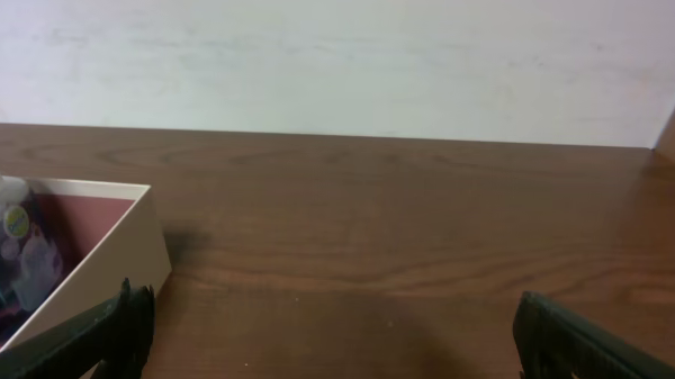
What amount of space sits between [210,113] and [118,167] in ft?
0.55

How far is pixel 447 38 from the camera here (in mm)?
532

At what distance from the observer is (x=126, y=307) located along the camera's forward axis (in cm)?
8.3

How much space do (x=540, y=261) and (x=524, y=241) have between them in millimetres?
31

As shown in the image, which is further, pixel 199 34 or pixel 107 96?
pixel 107 96

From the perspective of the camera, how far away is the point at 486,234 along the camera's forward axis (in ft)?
1.32

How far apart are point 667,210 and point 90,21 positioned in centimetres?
82.7

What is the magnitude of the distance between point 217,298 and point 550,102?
0.57m

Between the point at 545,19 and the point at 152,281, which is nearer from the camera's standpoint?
the point at 152,281

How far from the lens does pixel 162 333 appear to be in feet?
0.92

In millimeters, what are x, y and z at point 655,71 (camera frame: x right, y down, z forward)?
(482, -179, 552)

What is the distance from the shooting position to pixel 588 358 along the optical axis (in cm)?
7.0

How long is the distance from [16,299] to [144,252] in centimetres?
8.9

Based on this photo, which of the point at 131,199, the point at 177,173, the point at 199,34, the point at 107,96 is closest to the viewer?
the point at 131,199

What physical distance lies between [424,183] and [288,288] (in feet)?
0.82

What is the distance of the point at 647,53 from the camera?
539 millimetres

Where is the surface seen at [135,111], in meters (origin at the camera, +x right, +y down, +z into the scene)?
(-0.335, -0.129, 0.597)

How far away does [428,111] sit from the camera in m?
0.59

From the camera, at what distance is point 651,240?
0.41 meters

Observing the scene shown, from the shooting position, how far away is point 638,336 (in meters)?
0.30

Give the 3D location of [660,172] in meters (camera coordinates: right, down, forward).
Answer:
(0.483, -0.025, 0.546)

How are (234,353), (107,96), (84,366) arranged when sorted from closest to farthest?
1. (84,366)
2. (234,353)
3. (107,96)

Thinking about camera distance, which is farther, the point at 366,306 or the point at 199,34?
the point at 199,34
